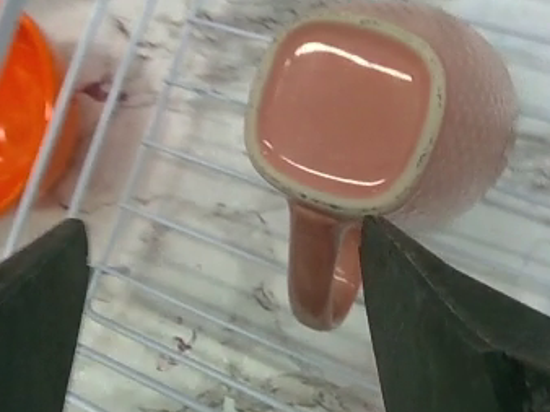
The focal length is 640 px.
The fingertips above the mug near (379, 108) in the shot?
no
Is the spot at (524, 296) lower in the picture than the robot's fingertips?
yes
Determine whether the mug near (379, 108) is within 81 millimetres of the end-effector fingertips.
yes
